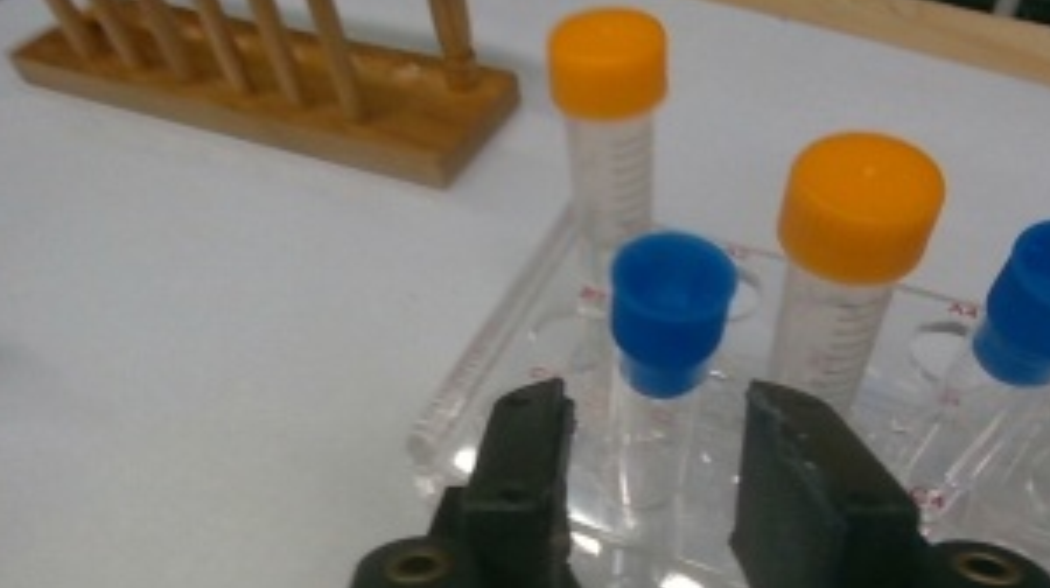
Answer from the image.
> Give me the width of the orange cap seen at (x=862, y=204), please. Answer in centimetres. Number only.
2.0
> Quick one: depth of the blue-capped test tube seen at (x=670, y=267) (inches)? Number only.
4.0
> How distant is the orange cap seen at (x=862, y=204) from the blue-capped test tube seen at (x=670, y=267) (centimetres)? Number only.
2.7
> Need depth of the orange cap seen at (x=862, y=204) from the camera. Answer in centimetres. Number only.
10.0
